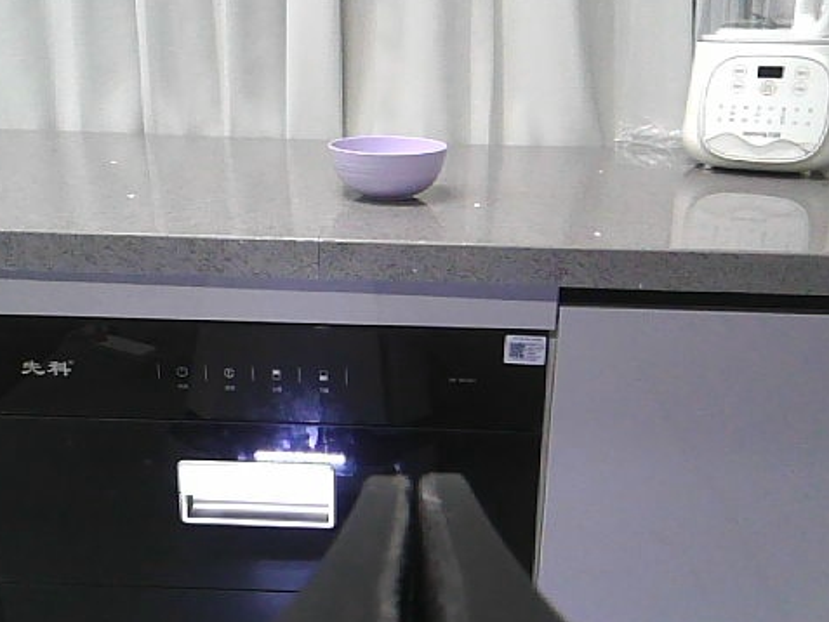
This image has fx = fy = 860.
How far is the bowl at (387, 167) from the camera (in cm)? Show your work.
Actual span: about 11.2 cm
Endpoints: (336, 167), (440, 167)
Span in pixels = 440 - 336 = 104 px
Distance = focal length * actual span / span in pixels = 860 * 11.2 / 104 = 92.6 cm
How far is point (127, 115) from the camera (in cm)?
140.5
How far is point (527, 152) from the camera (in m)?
1.32
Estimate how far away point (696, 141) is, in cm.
115.7
